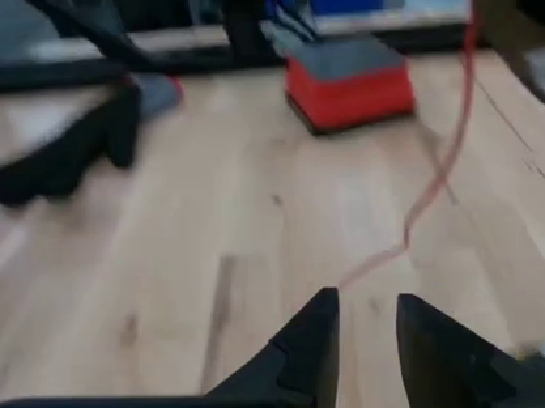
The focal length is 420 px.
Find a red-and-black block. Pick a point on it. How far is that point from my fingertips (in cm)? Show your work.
Where the fingertips would meet: at (371, 308), depth ≈ 10.9 cm
Red-and-black block: at (349, 89), depth ≈ 39.0 cm
Forward = object depth − fingertip depth = 39.0 − 10.9 = 28.1 cm
Right of the fingertips ≈ 0.7 cm
Down from the fingertips ≈ -15.4 cm
Straight-line distance = √(forward² + right² + down²) = √(28.1² + 0.7² + (-15.4)²) = 32.1 cm
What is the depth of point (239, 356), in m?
0.242
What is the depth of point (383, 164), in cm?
37.1
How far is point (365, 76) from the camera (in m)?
0.390
